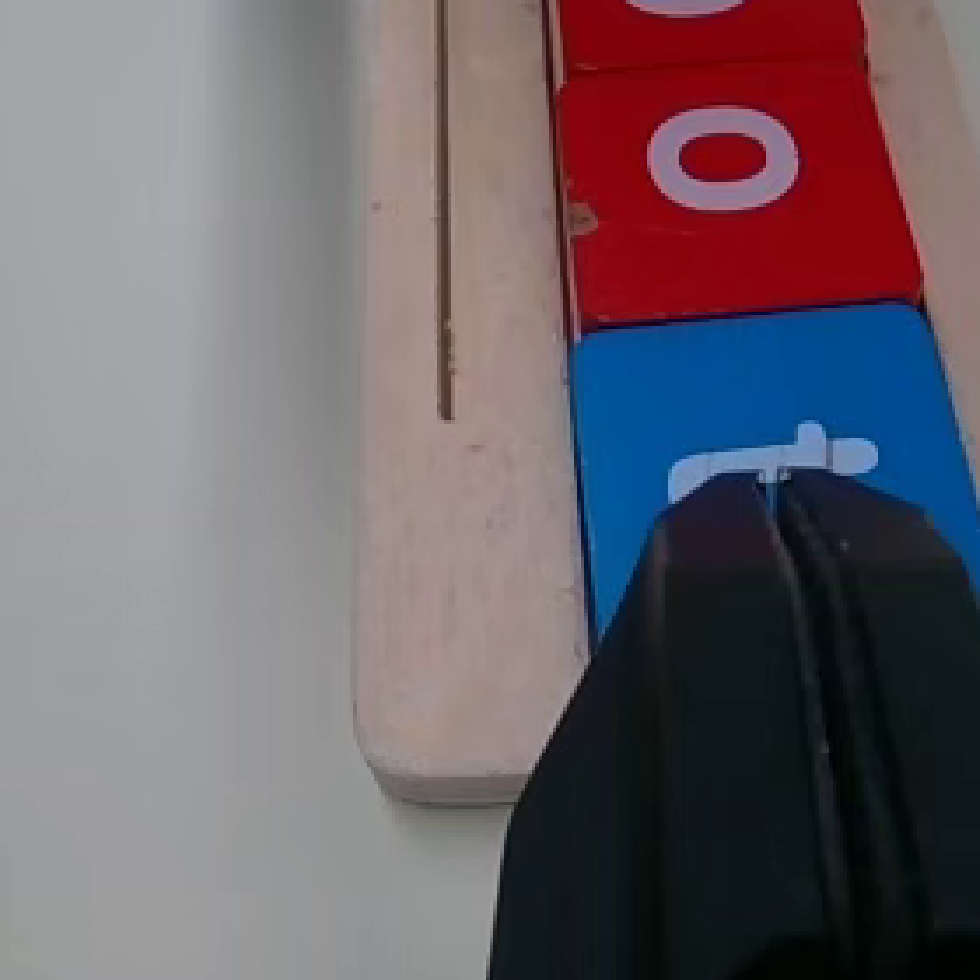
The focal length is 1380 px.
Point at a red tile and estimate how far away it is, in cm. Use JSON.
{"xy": [729, 187], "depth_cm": 13.1}
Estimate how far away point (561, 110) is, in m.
0.138
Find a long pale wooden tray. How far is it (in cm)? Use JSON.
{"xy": [470, 547], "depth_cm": 12.1}
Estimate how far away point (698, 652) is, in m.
0.069
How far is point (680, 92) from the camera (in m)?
0.138
